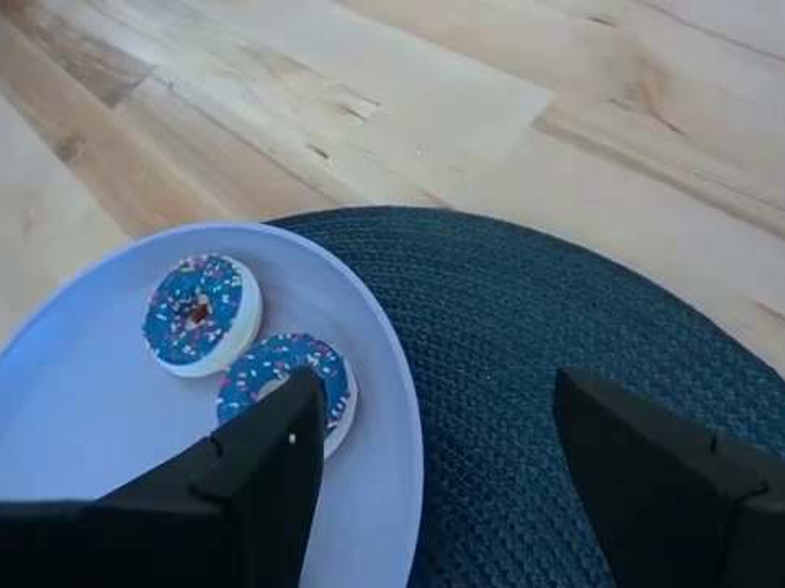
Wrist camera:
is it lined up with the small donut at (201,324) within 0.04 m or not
no
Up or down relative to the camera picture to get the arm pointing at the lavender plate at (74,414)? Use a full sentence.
Pointing the TCP at the lavender plate at (74,414) means moving it in the image down.
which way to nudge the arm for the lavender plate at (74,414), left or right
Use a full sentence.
Measured against the claw, the lavender plate at (74,414) lies left.
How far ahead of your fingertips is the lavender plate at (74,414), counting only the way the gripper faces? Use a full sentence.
In the pointing direction, the distance still to close between the jaws and the lavender plate at (74,414) is 0.091 m.
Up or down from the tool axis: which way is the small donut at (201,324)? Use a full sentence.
In the gripper frame, the vertical direction toward the small donut at (201,324) is down.
